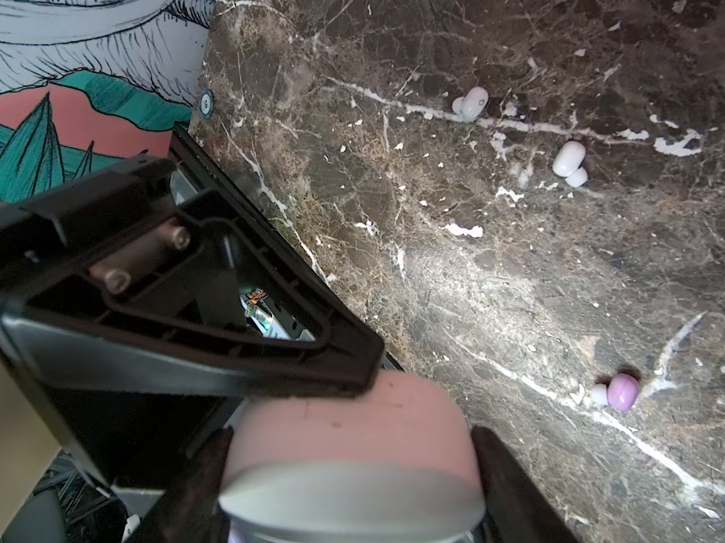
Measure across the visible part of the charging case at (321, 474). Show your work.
Actual size ≈ 5.5 cm
Edge pixels: (219, 494), (473, 446)
Size in pixels = sqrt((473 - 219)^2 + (494 - 446)^2) = 258 px
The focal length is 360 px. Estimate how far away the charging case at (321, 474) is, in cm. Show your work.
Depth = focal length * actual size / size in pixels = 360 * 5.5 / 258 = 7.7 cm
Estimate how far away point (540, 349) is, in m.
0.267
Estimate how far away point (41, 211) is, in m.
0.096
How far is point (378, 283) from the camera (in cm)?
36.0
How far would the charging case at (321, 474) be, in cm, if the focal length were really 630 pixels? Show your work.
Depth = focal length * actual size / size in pixels = 630 * 5.5 / 258 = 13.4 cm
